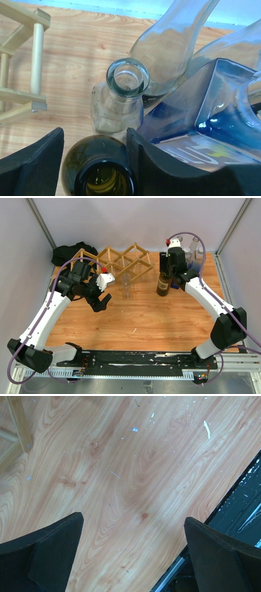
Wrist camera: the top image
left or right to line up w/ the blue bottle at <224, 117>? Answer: right
